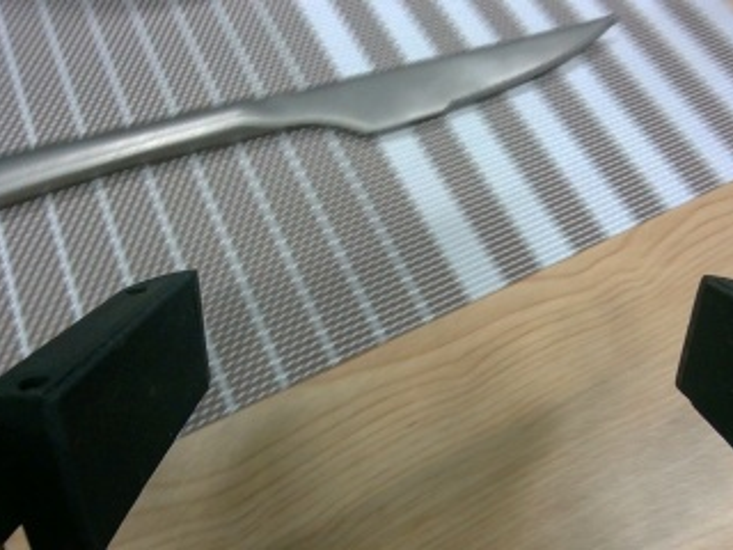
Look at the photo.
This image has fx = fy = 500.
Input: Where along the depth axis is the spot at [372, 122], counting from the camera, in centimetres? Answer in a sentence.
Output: The spot at [372, 122] has a depth from the camera of 14.6 cm.
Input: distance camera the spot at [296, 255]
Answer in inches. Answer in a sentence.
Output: The z-distance from the camera to the spot at [296, 255] is 5.2 in.
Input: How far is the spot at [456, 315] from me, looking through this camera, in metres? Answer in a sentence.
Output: The distance from the camera to the spot at [456, 315] is 0.126 m.
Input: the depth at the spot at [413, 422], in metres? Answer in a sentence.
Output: The camera sees the spot at [413, 422] at a depth of 0.115 m.
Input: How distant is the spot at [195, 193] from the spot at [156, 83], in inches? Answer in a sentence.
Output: The straight-line distance between the spot at [156, 83] and the spot at [195, 193] is 1.7 in.
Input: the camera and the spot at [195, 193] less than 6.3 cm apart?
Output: Nope
